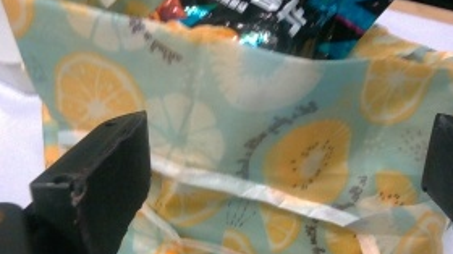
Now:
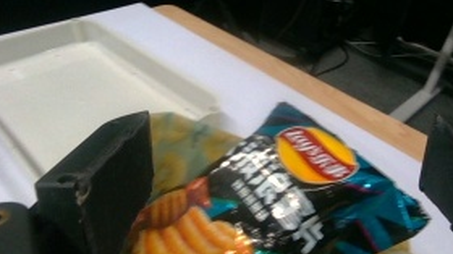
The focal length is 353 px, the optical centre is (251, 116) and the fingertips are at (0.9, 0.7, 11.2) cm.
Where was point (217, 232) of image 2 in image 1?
[200, 34]
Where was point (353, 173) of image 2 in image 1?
out of view
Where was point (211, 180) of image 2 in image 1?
out of view
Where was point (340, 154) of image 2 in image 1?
out of view
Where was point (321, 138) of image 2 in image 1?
out of view
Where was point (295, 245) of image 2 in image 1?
[281, 26]
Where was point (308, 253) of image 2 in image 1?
[294, 36]
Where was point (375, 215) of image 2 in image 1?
[354, 1]
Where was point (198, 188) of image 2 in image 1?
[170, 4]
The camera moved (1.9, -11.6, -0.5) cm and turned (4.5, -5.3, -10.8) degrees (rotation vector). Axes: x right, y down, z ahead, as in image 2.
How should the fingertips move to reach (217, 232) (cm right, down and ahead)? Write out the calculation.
Match in image 1: (200, 34)
Lens distortion: small
Without the rotation = (200, 34) rotated by (-4.5, 5.3, 10.8) degrees = (247, 58)
Parallax in y = 58 - 232 = -174 px
Pixels from centre = 58 - 116 = -58 px
Depth = (focal length * move down - pixels from centre * move ahead) / parallax = (353 * (-11.6) - (-58) * (-0.5)) / (-174) = (-4094.8 - 29) / (-174) = -4123.8 / (-174) = 23.7 cm
Right of the camera = (x - centre x) * depth / focal length = (217 - 251) * 23.7 / 353 = -2.3 cm
Down from the camera = (y - centre y) * depth / focal length = (232 - 116) * 23.7 / 353 = 7.8 cm
From the fingertips = (right, down, depth) - fingertips = (-2.3, 7.8, 23.7) - (0.9, 0.7, 11.2) = (-3.2, 7.1, 12.5) cm
Would closing now pinch that exact spot? no
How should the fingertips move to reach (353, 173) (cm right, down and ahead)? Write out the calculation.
Match in image 1: out of view, so can't triangulate
Depth by eye: about 24.6 cm
Right of the camera = (x - centre x) * depth / focal length = (353 - 251) * 24.6 / 353 = 7.1 cm
Down from the camera = (y - centre y) * depth / focal length = (173 - 116) * 24.6 / 353 = 4.0 cm
From the fingertips = (right, down, depth) - fingertips = (7.1, 4.0, 24.6) - (0.9, 0.7, 11.2) = (6.2, 3.3, 13.4) cm
Would closing now pinch that exact spot? no
